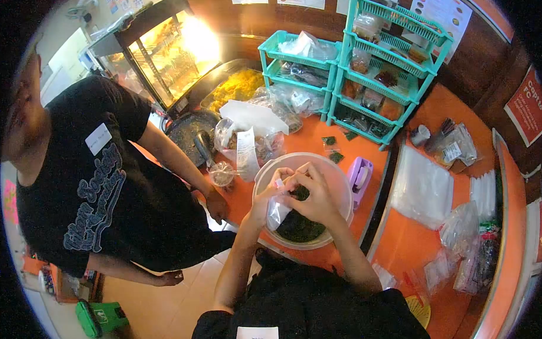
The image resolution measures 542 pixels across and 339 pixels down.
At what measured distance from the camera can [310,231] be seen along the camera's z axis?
0.575m

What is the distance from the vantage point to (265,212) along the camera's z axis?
0.373 metres

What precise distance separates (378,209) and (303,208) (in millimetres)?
456

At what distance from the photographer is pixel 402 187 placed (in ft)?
1.665

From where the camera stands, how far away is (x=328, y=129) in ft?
2.591

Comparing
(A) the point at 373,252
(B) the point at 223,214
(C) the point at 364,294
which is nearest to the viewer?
(C) the point at 364,294

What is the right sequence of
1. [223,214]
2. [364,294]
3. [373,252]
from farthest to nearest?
[223,214] → [373,252] → [364,294]

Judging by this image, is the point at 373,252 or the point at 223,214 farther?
the point at 223,214

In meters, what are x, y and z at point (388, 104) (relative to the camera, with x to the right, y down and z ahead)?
(0.456, -0.261, 0.571)

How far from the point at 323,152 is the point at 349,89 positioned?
0.307 meters

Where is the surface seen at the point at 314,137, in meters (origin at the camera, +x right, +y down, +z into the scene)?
(0.190, -0.143, 0.775)

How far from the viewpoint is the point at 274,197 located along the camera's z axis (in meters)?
0.381

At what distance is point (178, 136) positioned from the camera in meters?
0.814

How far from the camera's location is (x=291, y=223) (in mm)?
600

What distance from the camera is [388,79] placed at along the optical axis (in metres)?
0.528

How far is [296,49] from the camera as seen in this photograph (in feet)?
1.945

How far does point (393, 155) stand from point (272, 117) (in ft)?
1.888

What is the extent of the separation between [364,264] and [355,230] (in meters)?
0.312

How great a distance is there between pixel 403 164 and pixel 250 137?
584 mm

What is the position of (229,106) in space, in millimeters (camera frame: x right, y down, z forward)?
(-158, -236, 645)

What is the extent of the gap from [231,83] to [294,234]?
82.0 cm
